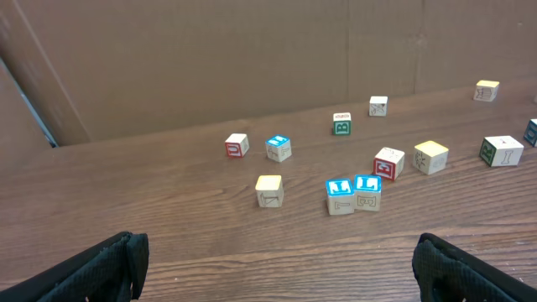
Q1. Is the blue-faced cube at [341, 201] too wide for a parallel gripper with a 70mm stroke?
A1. no

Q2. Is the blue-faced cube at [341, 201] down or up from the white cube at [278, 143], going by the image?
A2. down

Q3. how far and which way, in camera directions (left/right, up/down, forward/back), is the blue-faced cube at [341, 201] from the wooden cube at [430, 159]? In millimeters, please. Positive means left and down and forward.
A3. (+125, +47, -38)

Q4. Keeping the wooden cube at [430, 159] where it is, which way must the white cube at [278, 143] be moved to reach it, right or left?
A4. right

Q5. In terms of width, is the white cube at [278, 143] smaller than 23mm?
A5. no

